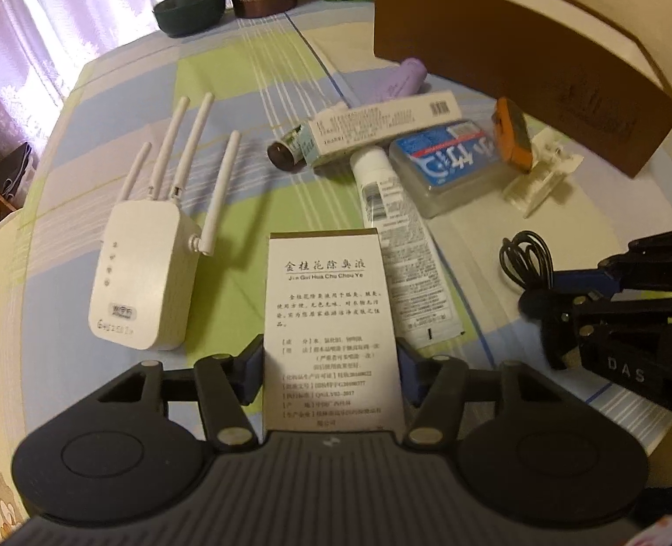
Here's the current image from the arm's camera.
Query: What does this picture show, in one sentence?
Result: A black gripper reaches over a table with a checked cloth, where small boxes, a tube and a white device with antennas are laid out.
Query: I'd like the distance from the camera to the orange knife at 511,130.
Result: 0.194m
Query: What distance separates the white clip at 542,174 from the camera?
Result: 0.201m
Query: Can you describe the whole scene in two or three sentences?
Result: A table covered with a blue, green and white checked cloth holds a mix of small household items, including cartons, a white tube, a clear container with a blue label and a white device with antennas. A black gripper comes in from the bottom, with a box printed with Chinese text between its fingers. A brown box stands at the back, and a light purple curtain hangs at the upper left.
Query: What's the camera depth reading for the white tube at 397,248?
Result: 0.197m
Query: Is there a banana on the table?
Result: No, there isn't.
